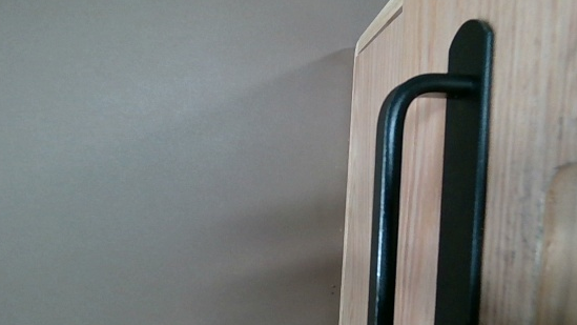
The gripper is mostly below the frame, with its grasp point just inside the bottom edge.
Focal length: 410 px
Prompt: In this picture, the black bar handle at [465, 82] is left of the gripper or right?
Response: Going by the photo, right.

